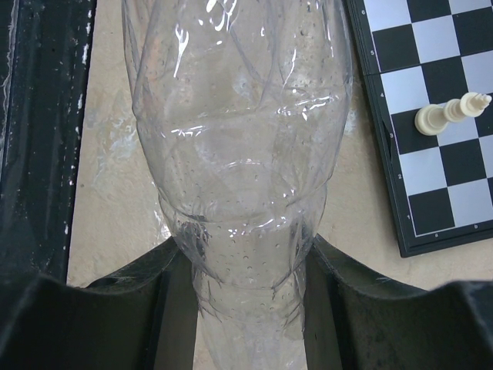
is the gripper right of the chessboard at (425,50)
No.
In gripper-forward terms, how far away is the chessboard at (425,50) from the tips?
Approx. 6.8 inches.
